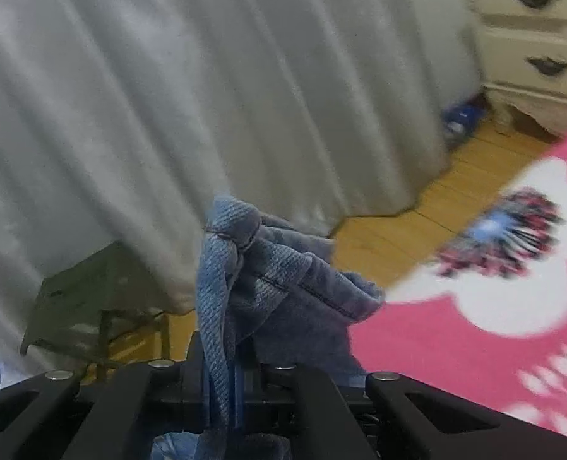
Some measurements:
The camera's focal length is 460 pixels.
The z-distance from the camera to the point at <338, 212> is 1.36 m.
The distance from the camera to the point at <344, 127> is 1.23 m.
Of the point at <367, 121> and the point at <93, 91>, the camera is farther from the point at <367, 121>.
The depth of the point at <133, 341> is 1.31 m.
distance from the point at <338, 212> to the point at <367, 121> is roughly 0.29 m
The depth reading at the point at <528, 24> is 1.04 m.
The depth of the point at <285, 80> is 1.16 m.
